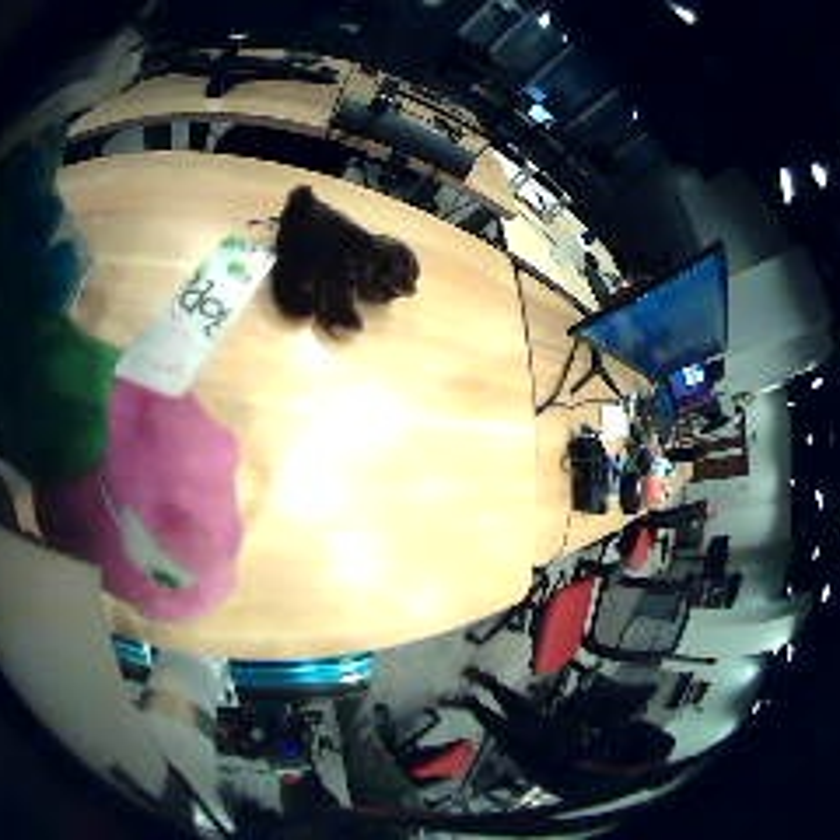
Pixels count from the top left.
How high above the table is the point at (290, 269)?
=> Its height is 6.5 cm.
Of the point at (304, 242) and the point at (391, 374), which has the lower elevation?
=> It's the point at (391, 374).
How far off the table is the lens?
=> It's 32.0 cm up.
